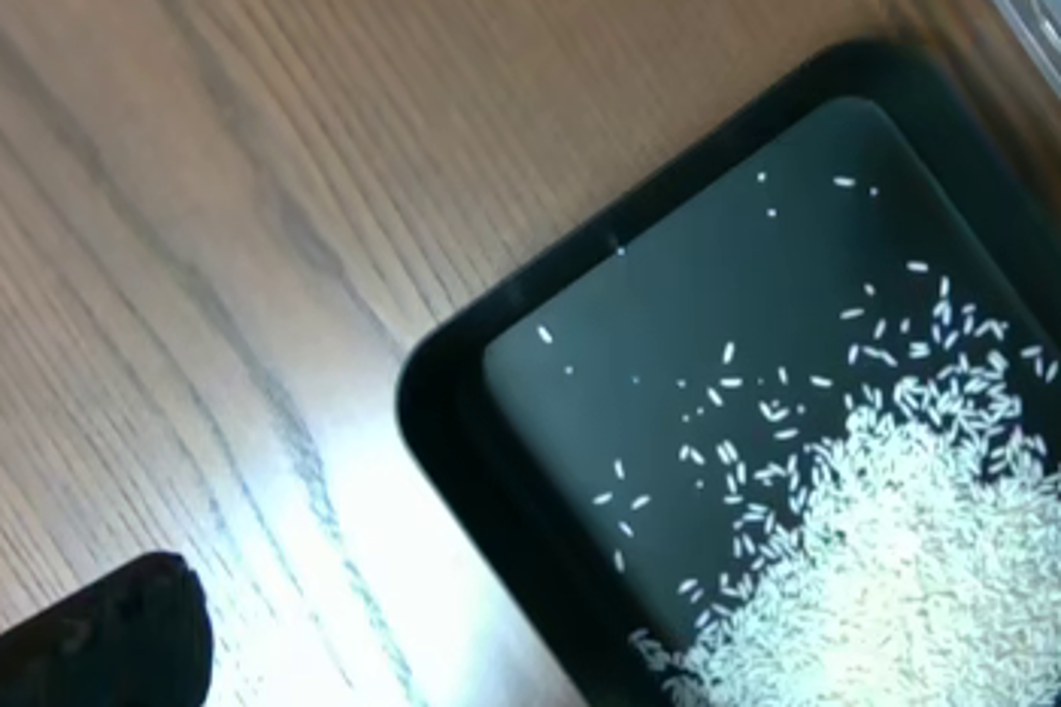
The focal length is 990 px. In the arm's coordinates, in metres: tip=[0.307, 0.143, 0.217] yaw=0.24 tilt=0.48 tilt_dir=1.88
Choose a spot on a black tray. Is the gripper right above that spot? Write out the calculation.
Black tray: pixel (729, 256)
Spot straight below the gripper: (657, 376)
Offset right in the image: about 0.023 m
Offset up in the image: about 0.039 m
Image right, in the arm's axes = (cos(yaw), sin(yaw)) = (cos(0.24), sin(0.24)) = (0.971, 0.238)
Image up, in the arm's axes = (-sin(yaw), cos(yaw)) = (-0.238, 0.971)
Move = offset right * image right + offset up * image up = 0.023 * (0.971, 0.238) + 0.039 * (-0.238, 0.971) = (0.013, 0.043) m
New position = tip + move = (0.307, 0.143) + (0.013, 0.043) = (0.320, 0.186) m
Distance to move = sqrt(0.013^2 + 0.043^2) = 0.045 m
Lined up (within 0.02 m)? 0.045 >= 0.02, so no
